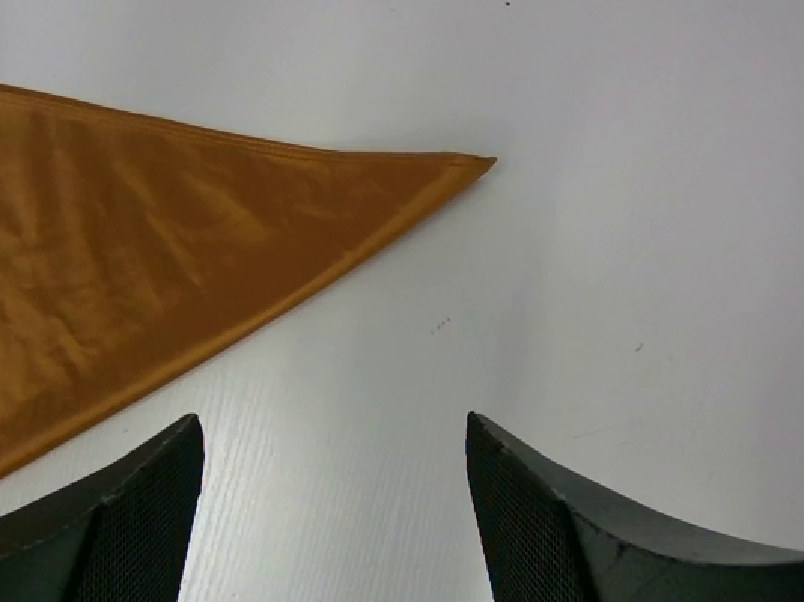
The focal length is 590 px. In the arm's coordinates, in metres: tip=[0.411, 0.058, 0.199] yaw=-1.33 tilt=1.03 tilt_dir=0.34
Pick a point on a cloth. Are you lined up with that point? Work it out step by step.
Cloth: pixel (65, 253)
Where the gripper would land, going straight down: (389, 427)
Error right in the image: about -0.209 m
Error up in the image: about 0.113 m
Image right, in the arm's axes = (cos(yaw), sin(yaw)) = (cos(-1.33), sin(-1.33)) = (0.238, -0.971)
Image up, in the arm's axes = (-sin(yaw), cos(yaw)) = (0.971, 0.238)
Move = error right * image right + error up * image up = -0.209 * (0.238, -0.971) + 0.113 * (0.971, 0.238) = (0.060, 0.230) m
Goal = tip + move = (0.411, 0.058) + (0.060, 0.230) = (0.471, 0.288) m
Distance to move = sqrt(0.060^2 + 0.230^2) = 0.238 m
Lined up (within 0.02 m)? 0.238 >= 0.02, so no
